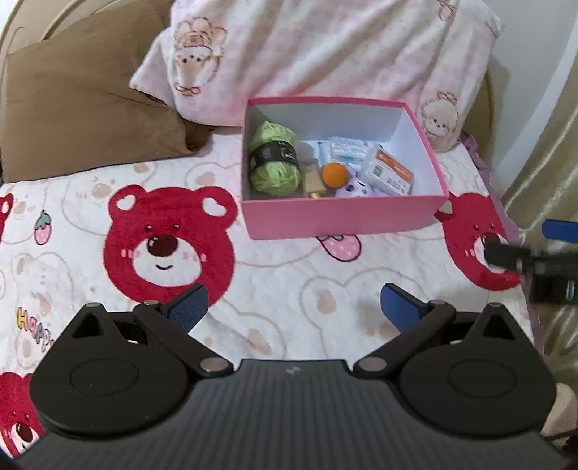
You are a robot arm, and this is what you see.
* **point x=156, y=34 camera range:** 339mm
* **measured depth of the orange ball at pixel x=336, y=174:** 407mm
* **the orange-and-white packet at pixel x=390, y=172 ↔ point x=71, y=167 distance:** 622mm
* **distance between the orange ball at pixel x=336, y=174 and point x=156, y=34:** 405mm
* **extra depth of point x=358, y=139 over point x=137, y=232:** 111mm
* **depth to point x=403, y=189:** 413mm
